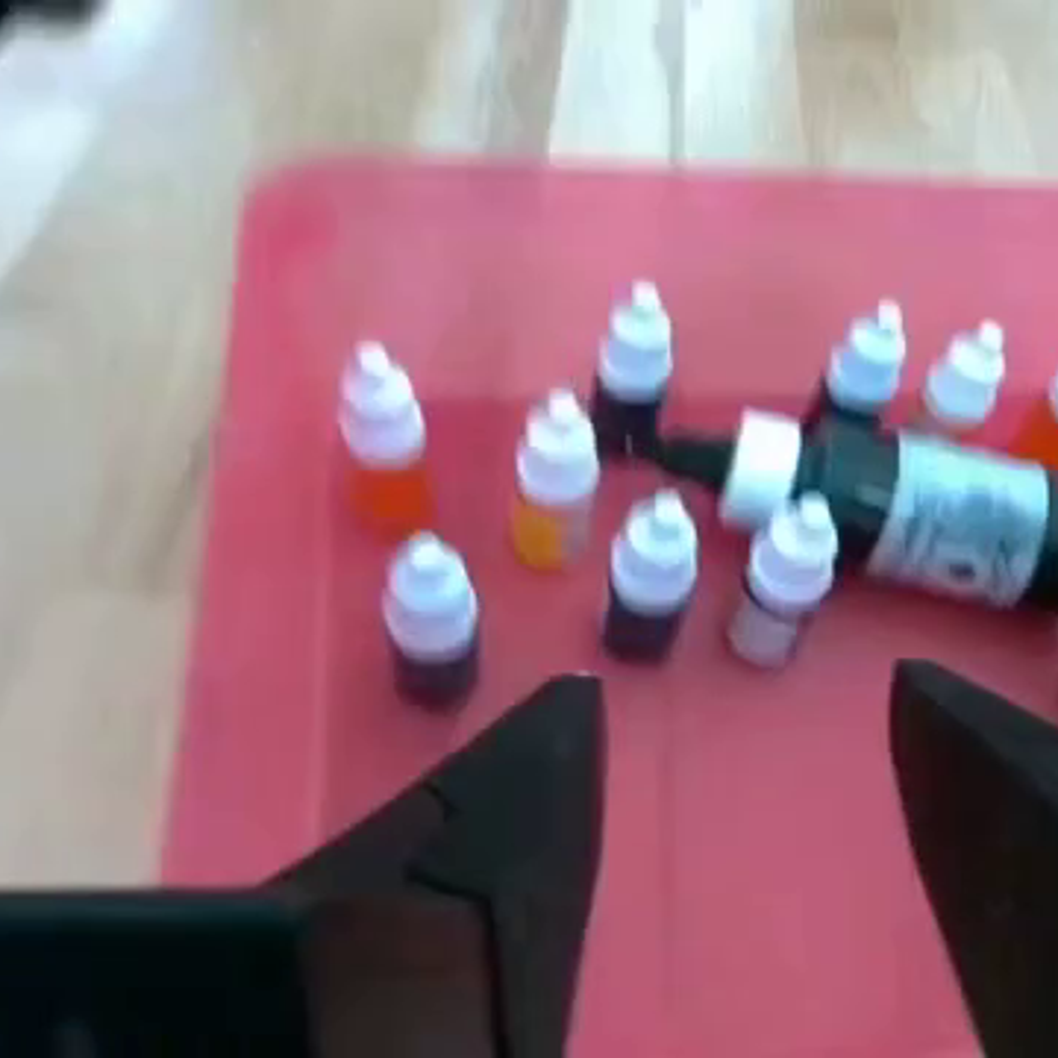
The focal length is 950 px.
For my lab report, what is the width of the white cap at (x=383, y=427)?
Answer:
0.6 inches
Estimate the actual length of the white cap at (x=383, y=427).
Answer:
1.0 inches
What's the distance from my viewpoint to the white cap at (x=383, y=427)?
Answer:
7.7 inches
